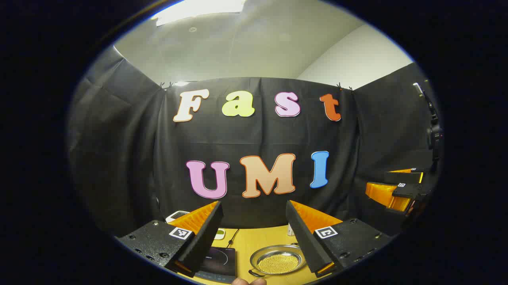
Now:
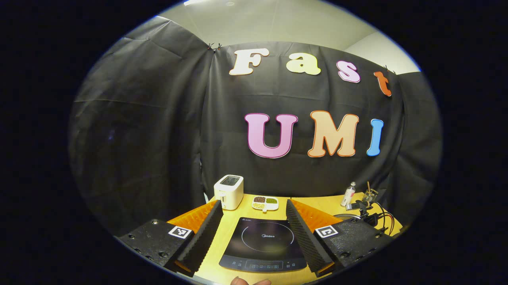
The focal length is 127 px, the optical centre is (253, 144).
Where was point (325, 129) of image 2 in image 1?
[256, 173]
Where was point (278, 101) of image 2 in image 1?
[212, 149]
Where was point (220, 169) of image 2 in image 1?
[173, 205]
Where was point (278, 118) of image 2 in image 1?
[212, 165]
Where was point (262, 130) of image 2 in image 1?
[201, 176]
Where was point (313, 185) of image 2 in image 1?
[257, 220]
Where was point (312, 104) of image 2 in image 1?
[244, 148]
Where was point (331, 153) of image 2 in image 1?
[267, 193]
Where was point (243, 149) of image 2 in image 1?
[189, 190]
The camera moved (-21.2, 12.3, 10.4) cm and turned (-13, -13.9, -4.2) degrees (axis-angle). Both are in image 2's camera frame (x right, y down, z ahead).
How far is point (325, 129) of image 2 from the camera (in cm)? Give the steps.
Same point in image 1: (256, 173)
Lens distortion: too large to triangulate
Depth ≈ 63.6 cm
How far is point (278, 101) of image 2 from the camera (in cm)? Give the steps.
Same point in image 1: (212, 149)
Lens distortion: too large to triangulate
Depth ≈ 69.6 cm
